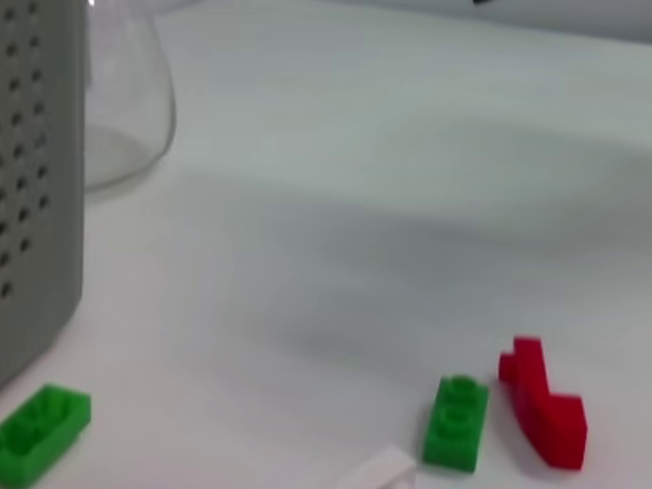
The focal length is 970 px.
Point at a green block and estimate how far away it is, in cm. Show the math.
Position in the image: (42, 429)
Endpoints: (15, 413), (56, 459)
Size in pixels = sqrt((56 - 15)^2 + (459 - 413)^2) = 62 px
Actual size ≈ 1.8 cm
Depth = focal length * actual size / size in pixels = 970 * 1.8 / 62 = 28.2 cm
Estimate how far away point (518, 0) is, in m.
0.839
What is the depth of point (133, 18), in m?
0.461
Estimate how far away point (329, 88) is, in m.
0.630
